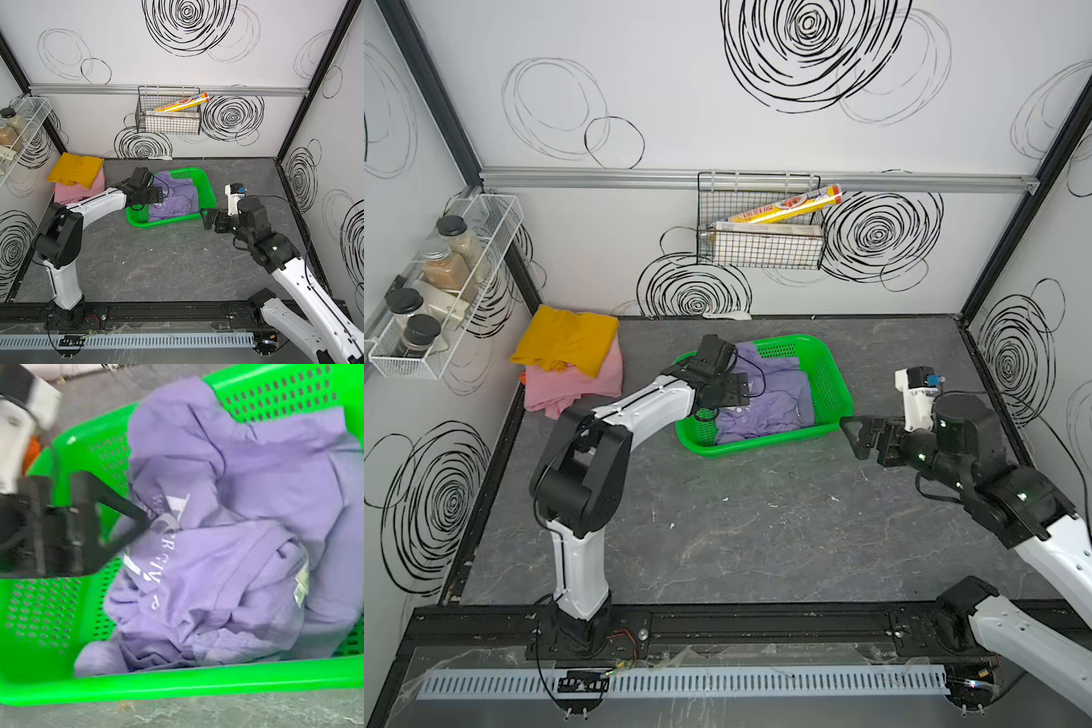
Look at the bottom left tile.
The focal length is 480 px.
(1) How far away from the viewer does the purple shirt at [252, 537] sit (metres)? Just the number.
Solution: 0.372
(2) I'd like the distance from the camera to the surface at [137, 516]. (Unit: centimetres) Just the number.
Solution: 38.2
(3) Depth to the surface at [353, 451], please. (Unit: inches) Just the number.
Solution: 16.0
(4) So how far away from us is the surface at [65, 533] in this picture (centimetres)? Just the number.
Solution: 33.1
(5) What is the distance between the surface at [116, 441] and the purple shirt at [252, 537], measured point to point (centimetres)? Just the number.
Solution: 19.1
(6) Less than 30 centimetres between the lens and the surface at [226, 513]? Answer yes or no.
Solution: no
